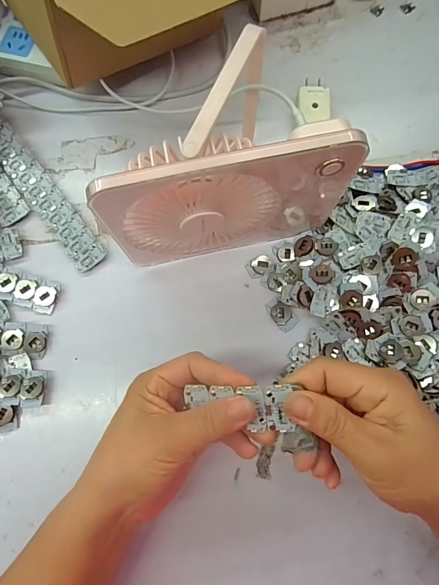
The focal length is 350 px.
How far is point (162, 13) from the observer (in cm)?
28.1

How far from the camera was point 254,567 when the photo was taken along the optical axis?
0.27 m

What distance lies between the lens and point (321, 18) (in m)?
0.40

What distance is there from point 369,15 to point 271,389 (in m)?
0.43

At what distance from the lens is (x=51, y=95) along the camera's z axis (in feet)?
1.22

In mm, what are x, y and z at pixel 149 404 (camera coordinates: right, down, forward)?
(-46, 74, 233)

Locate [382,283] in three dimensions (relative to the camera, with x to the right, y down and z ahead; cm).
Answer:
(14.0, -0.7, 30.4)

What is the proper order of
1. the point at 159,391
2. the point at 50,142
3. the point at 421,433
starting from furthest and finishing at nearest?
the point at 50,142
the point at 159,391
the point at 421,433

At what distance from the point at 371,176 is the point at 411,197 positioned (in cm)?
4.2

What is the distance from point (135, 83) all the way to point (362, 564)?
18.93 inches

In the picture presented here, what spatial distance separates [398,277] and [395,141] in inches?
6.21

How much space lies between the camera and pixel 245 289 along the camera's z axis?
0.33m

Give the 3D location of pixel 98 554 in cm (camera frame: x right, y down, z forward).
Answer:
(-7.6, 16.5, 22.2)

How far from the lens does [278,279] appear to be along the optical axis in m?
0.32

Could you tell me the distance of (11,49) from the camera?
14.01 inches

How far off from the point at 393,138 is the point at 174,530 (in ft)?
1.36

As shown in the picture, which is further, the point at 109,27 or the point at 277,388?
the point at 109,27

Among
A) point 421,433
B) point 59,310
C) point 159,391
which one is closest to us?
point 421,433

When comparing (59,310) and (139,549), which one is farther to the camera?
(59,310)

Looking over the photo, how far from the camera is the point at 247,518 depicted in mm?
281

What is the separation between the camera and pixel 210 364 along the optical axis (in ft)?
0.76

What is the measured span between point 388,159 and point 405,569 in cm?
35.6

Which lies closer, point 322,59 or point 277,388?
point 277,388
